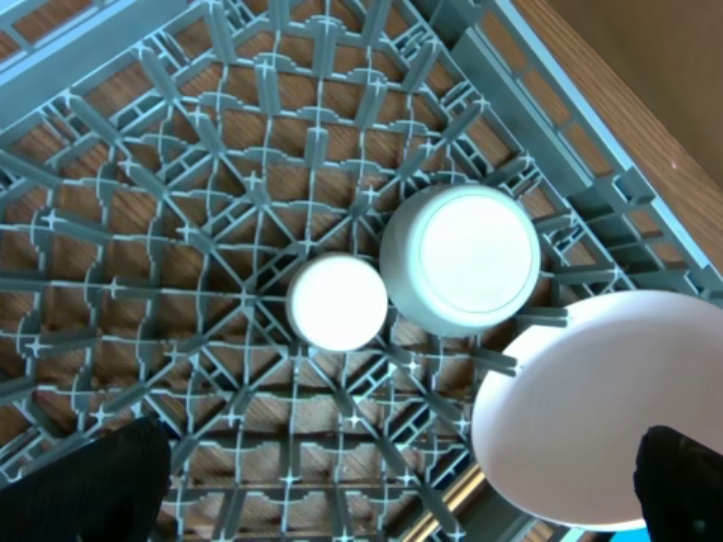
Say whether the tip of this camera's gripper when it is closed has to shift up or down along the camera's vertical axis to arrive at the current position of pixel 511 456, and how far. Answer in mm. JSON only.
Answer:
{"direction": "down", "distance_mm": 92}

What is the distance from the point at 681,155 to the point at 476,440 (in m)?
0.36

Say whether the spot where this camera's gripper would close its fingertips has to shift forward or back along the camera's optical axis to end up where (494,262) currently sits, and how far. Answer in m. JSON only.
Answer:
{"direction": "forward", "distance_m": 0.233}

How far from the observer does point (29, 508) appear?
66 millimetres

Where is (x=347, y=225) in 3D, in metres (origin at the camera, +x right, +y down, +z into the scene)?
(-0.011, -0.037, 0.401)

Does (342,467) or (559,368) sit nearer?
(559,368)

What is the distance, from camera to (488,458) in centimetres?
32.5

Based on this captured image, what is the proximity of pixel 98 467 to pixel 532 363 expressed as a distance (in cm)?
33.7

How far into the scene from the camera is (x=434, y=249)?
32.4cm

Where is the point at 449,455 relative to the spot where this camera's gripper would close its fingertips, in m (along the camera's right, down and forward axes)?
(0.065, 0.118, 0.302)

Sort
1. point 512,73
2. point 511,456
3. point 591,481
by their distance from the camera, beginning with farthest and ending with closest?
point 512,73 > point 511,456 > point 591,481

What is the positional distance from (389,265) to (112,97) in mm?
251

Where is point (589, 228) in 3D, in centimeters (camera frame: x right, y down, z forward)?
(20.6, -3.9, 42.4)

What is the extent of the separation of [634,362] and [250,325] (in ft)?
0.92

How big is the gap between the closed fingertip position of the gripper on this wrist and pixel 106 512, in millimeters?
50

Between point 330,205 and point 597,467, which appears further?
point 330,205

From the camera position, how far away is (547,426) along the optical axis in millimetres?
326

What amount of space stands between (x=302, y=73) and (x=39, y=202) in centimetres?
21.9

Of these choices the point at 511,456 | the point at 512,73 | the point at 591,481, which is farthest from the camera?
the point at 512,73

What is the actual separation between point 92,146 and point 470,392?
35.3 cm

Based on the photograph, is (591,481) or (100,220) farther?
(100,220)

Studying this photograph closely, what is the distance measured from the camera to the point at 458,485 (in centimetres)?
38.3

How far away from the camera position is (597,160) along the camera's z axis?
370 mm

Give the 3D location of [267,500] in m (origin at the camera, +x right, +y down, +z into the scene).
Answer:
(-0.071, 0.176, 0.381)

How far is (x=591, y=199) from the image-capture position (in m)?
0.40

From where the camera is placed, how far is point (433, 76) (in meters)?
0.42

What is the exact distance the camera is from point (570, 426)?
1.036ft
